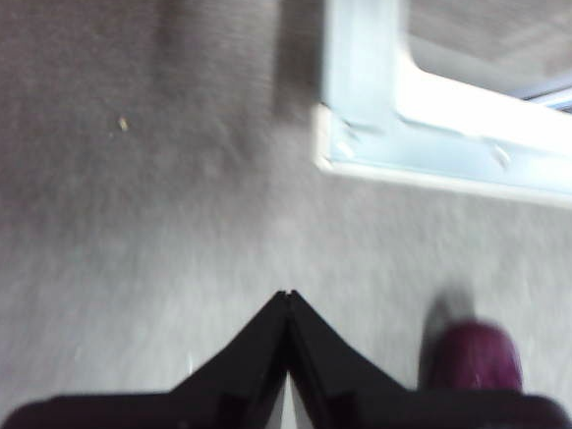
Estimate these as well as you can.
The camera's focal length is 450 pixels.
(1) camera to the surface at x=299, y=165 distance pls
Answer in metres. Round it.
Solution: Around 0.20 m.
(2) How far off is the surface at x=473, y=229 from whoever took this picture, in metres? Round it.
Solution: Approximately 0.25 m.
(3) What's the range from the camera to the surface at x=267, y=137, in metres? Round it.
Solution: Somewhere near 0.19 m.
